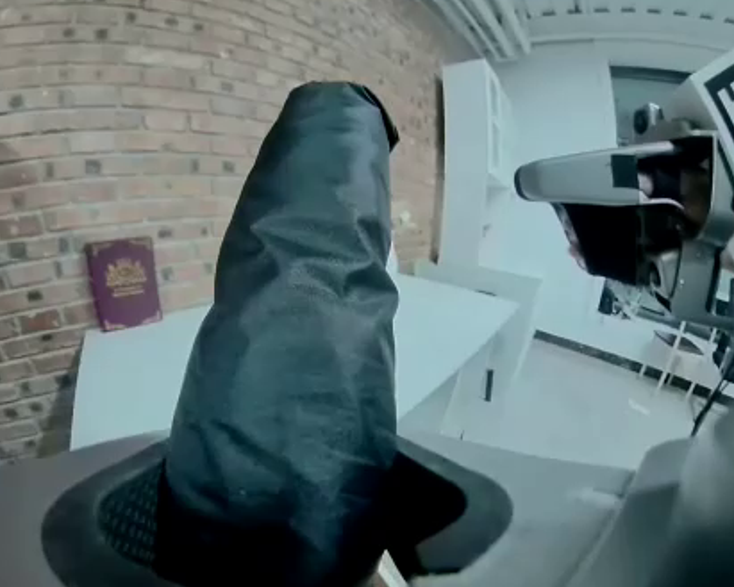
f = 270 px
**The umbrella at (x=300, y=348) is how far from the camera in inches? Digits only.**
2.8

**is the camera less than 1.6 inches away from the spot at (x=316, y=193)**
nope

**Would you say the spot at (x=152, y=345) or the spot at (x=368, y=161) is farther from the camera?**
spot at (x=152, y=345)

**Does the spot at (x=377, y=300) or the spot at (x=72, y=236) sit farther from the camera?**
spot at (x=72, y=236)

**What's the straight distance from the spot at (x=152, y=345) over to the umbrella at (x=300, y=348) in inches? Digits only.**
22.4

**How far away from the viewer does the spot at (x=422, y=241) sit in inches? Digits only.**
64.6

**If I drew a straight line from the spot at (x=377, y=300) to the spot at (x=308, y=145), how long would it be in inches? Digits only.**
2.7

